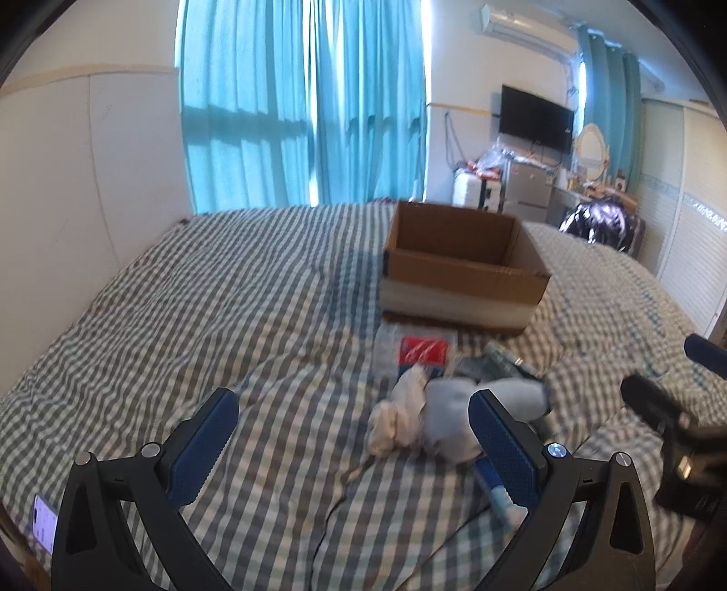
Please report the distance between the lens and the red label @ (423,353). 0.277 meters.
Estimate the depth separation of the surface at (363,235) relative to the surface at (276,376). 0.262 meters.
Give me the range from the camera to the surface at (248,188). 1.118 meters.
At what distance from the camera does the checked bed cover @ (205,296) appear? 0.411 meters.
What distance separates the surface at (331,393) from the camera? 0.282 meters.
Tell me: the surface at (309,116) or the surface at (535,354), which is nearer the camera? The surface at (535,354).
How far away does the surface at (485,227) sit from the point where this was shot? 0.431 meters.
